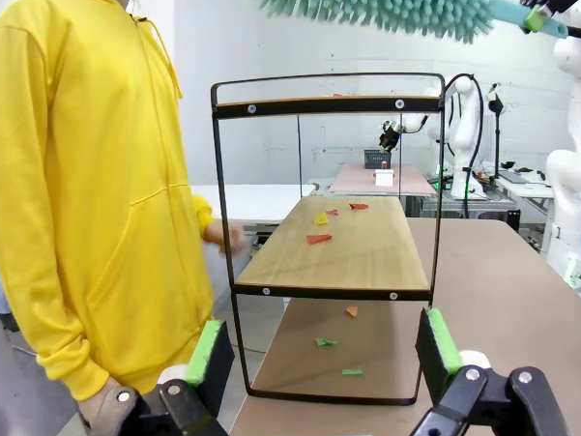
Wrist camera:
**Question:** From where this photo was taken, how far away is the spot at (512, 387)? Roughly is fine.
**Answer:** The camera is 8 centimeters from the spot at (512, 387).

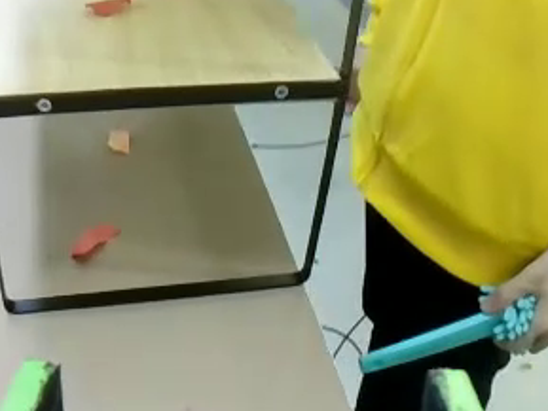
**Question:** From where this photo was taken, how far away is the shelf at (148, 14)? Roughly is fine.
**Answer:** The camera is 41 centimeters from the shelf at (148, 14).

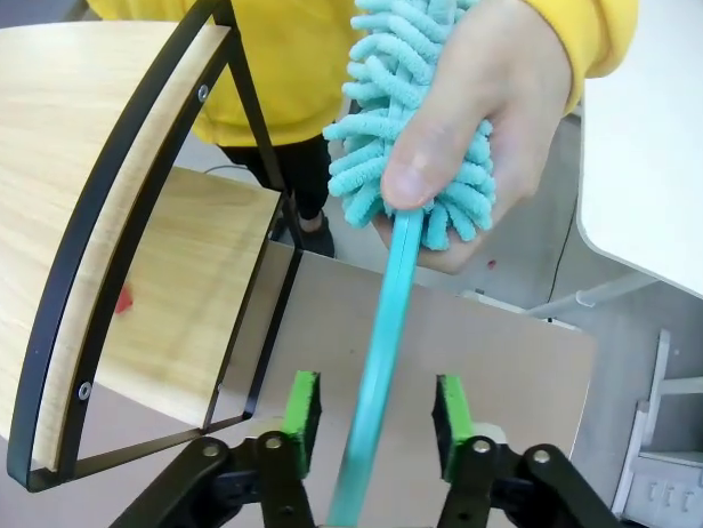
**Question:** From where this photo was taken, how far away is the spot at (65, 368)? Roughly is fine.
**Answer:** The camera is 12 centimeters from the spot at (65, 368).

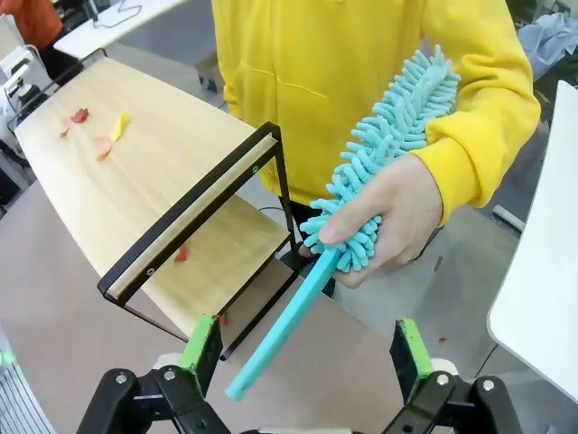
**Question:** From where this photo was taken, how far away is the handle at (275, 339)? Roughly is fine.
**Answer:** The camera is 22 centimeters from the handle at (275, 339).

